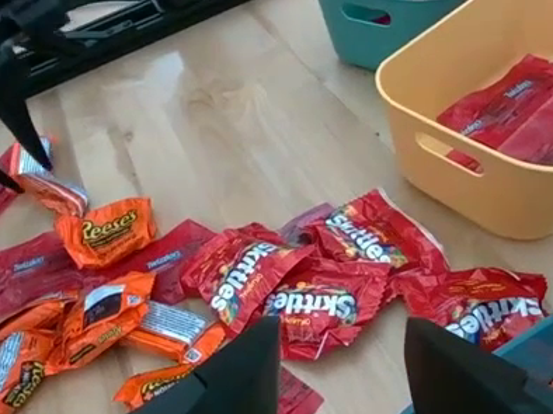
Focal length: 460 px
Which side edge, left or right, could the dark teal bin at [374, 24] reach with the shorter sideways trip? right
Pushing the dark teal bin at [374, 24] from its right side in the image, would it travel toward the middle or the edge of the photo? the middle
